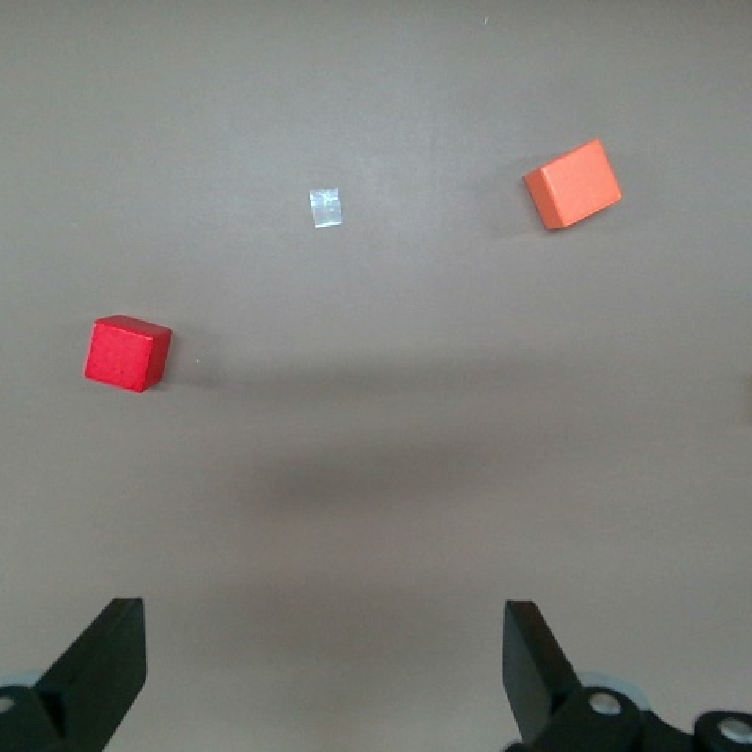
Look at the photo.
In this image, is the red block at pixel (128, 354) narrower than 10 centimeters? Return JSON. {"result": true}
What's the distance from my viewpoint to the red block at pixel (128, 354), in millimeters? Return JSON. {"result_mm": 487}
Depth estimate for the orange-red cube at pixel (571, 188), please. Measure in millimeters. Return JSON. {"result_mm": 466}
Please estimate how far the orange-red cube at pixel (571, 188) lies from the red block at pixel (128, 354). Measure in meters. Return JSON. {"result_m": 0.372}
